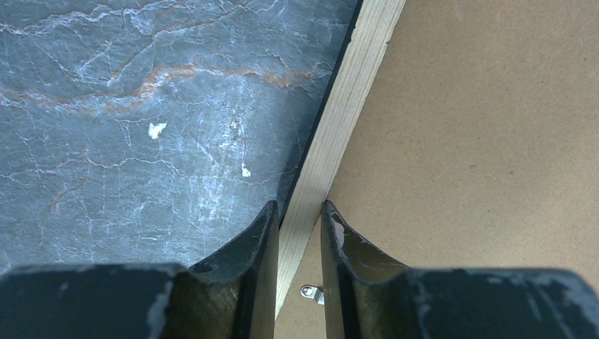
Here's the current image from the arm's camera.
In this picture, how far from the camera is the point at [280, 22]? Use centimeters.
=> 13.6 cm.
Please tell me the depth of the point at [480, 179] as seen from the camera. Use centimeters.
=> Around 15.9 cm.
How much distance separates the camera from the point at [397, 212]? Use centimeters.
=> Roughly 16.5 cm from the viewpoint.
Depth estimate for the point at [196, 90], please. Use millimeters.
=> Roughly 144 mm.
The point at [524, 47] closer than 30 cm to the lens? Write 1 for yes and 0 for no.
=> 1
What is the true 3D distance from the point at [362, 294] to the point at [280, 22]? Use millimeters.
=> 123 mm or so.
